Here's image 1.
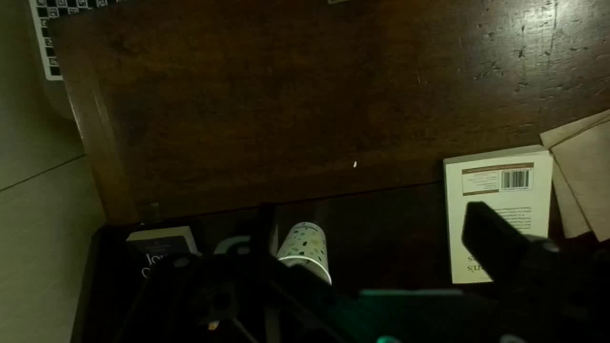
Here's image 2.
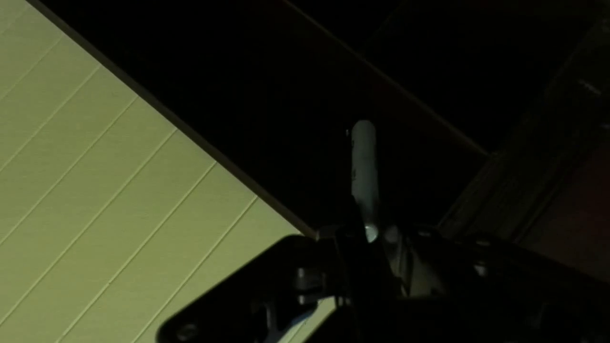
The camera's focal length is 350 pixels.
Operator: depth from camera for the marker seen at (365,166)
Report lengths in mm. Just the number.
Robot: 165
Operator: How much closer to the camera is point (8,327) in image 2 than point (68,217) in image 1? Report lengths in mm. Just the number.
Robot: 647
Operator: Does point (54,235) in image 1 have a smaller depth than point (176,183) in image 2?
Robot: No
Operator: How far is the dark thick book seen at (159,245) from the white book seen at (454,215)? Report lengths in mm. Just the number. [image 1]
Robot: 456
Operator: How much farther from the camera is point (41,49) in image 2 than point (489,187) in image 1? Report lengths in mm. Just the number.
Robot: 92
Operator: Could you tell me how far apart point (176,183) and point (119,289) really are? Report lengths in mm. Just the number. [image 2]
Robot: 168
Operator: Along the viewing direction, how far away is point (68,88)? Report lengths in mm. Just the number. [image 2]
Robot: 552
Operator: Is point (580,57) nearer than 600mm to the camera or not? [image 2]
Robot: Yes
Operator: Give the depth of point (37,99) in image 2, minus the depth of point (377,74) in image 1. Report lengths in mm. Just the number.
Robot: 89
